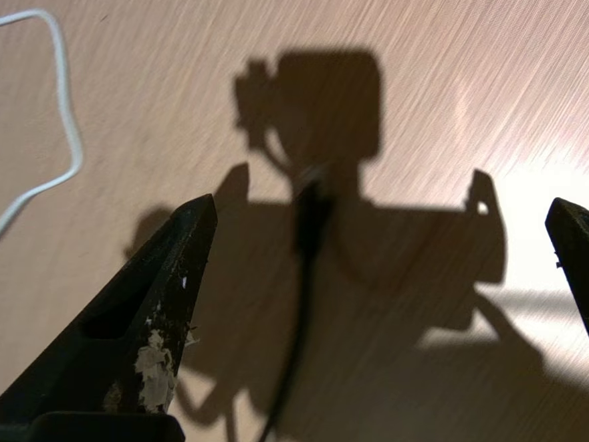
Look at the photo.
What depth does the camera see the surface at (229, 428) at? Reply in plain English.
Answer: About 22.9 cm.
Estimate the camera's range to the surface at (27, 418). Reply in plain English.
Answer: Looks like 6.6 cm.
Depth of the surface at (437, 281) from the viewer? Reply in plain English.
Answer: I'd estimate 19.1 cm.
Does the surface at (440, 417) fall at a range of less than 31 cm from the camera? Reply YES or NO.
Answer: YES
If I'm looking through this camera, how far away is the surface at (132, 81)? Reply in plain English.
Answer: Its depth is about 23.6 cm.
How far is the surface at (27, 418) located from the surface at (439, 441)? Reply in plain English.
Answer: ~18.2 cm
